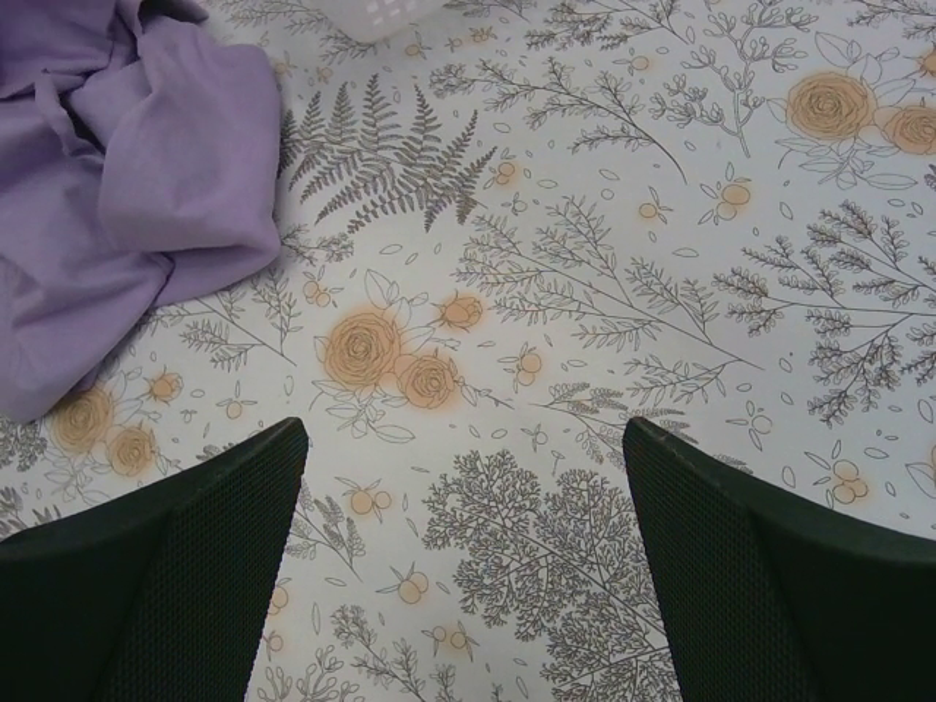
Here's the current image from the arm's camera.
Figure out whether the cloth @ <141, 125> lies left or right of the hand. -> left
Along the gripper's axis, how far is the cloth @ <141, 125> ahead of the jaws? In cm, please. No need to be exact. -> 20
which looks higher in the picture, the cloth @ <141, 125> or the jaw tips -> the cloth @ <141, 125>
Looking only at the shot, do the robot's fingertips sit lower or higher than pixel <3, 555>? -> higher
